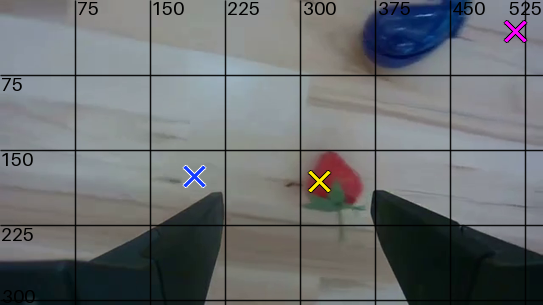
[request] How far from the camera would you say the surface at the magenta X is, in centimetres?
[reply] 18.9 centimeters
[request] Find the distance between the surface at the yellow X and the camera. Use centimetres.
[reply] 15.7 centimeters
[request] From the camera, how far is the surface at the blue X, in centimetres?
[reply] 17.0 centimeters
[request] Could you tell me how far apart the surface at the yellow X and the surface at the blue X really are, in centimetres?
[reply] 7.6 centimeters
